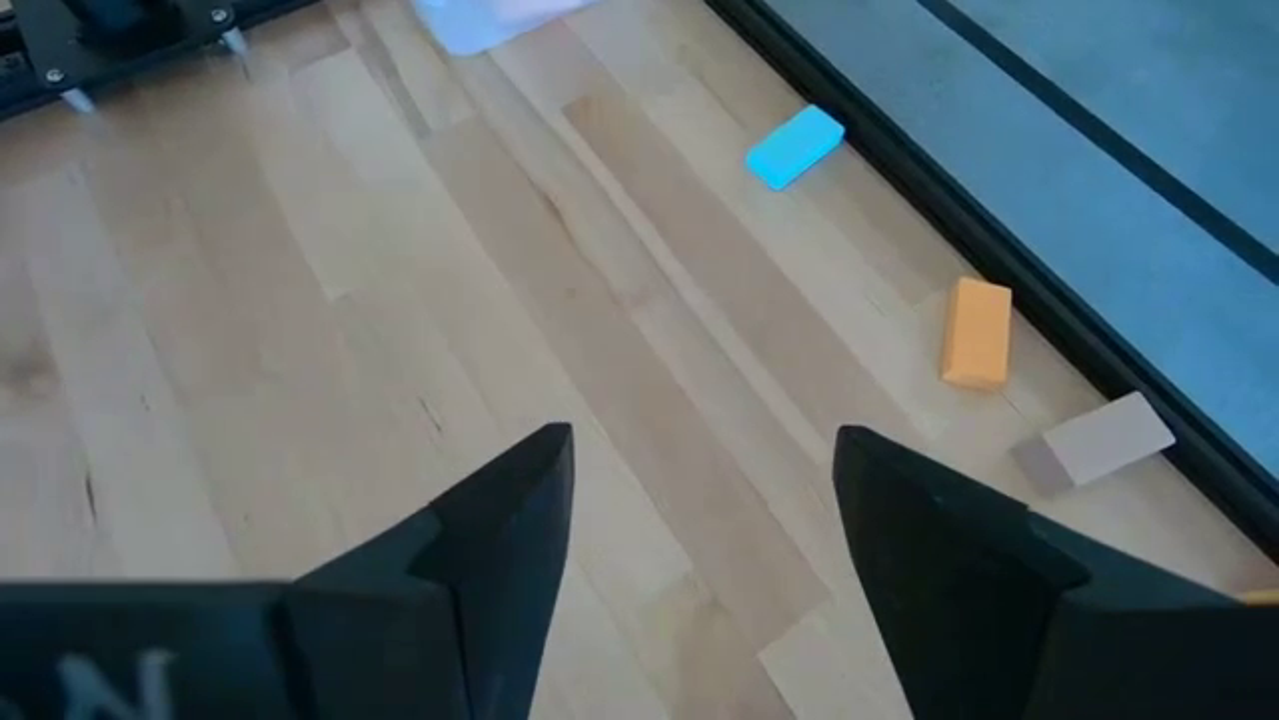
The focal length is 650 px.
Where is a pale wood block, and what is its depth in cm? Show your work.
Pixel: (1098, 441)
Edges: (1026, 475), (1158, 416)
Size in the image = sqrt((1158 - 1026)^2 + (475 - 416)^2) = 145 px
Physical size: about 6.9 cm
Distance from the camera = focal length * physical size / size in the image = 650 * 6.9 / 145 = 30.9 cm
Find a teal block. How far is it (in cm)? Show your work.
Pixel: (796, 147)
Edges: (779, 127), (810, 166)
Size in the image = sqrt((810 - 779)^2 + (166 - 127)^2) = 50 px
Physical size: about 3.3 cm
Distance from the camera = focal length * physical size / size in the image = 650 * 3.3 / 50 = 42.9 cm
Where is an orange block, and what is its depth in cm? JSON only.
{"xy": [976, 329], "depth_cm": 36.1}
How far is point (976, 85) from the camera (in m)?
1.533
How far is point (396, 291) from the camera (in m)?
0.380
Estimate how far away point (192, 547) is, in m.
0.319
